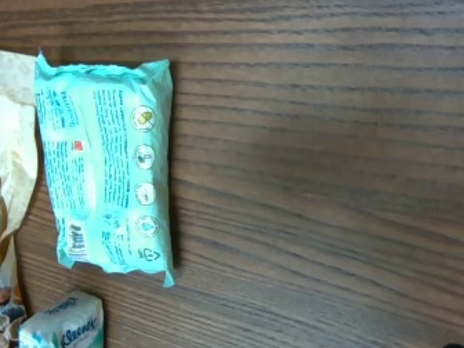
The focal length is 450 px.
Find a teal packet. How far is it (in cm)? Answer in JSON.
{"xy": [104, 101], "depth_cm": 22.6}
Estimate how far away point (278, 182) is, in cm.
23.7
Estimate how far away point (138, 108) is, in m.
0.221
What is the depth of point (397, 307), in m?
0.235
